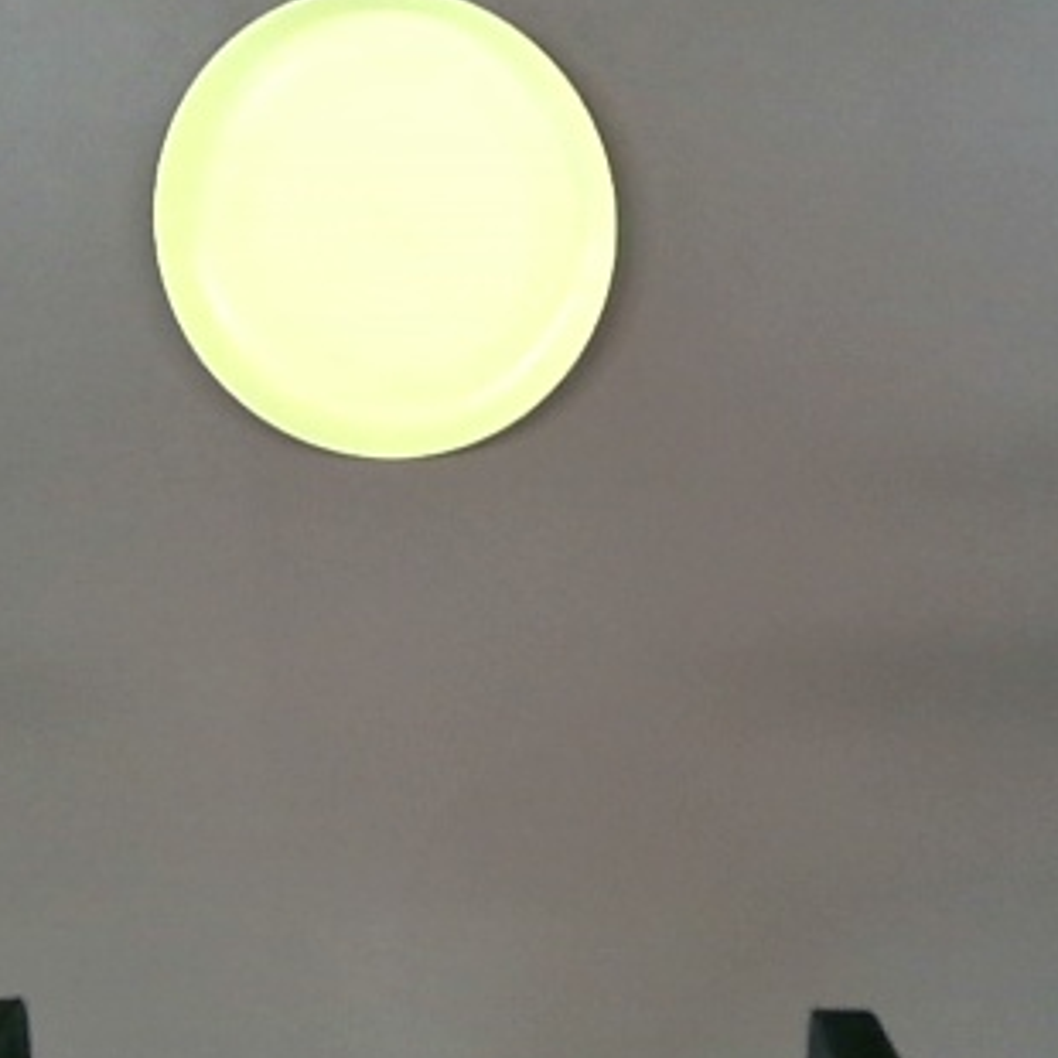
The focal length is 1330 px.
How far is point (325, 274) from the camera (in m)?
0.546
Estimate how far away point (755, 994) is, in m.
0.644
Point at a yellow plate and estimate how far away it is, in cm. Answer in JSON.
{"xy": [387, 213], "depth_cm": 54.0}
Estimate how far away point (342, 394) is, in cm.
55.8
